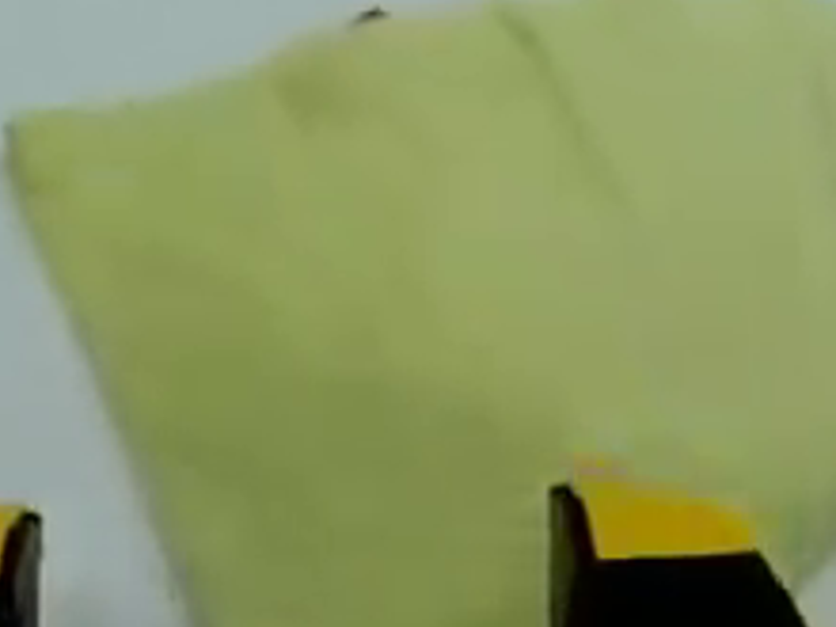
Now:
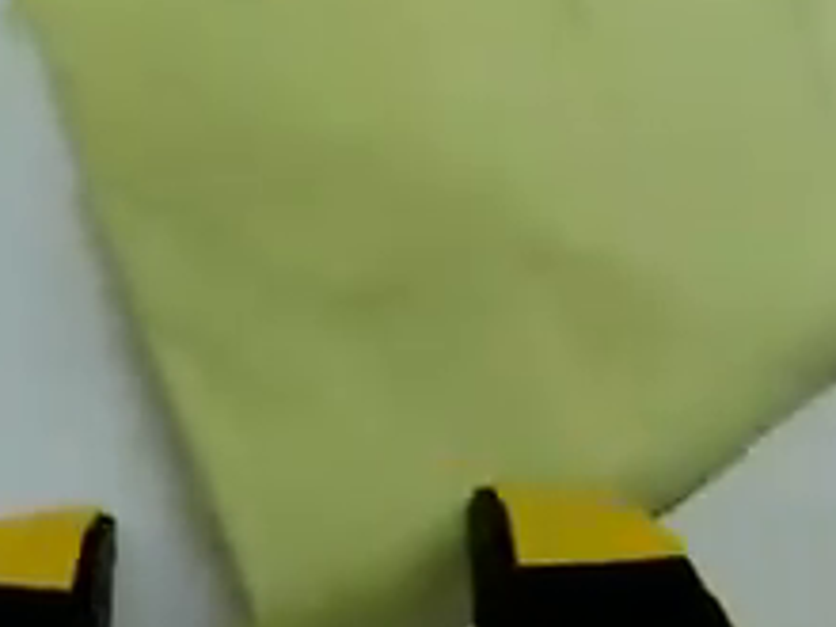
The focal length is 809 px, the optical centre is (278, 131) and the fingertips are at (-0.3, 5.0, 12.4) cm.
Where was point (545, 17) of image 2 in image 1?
[558, 196]
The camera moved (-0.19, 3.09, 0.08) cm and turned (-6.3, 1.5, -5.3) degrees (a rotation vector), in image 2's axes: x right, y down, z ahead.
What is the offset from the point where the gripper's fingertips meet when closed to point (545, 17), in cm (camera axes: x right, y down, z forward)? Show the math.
Same point in image 1: (558, 196)
Lens distortion: too large to triangulate
Depth by eye ≈ 20.8 cm
Right of the camera ≈ 7.2 cm
Down from the camera ≈ -3.1 cm
From the fingertips = (right, down, depth) - fingertips = (7.2, -3.1, 20.8) - (-0.3, 5.0, 12.4) = (7.5, -8.1, 8.4) cm
If I closed now, would that point be between the fingertips? no
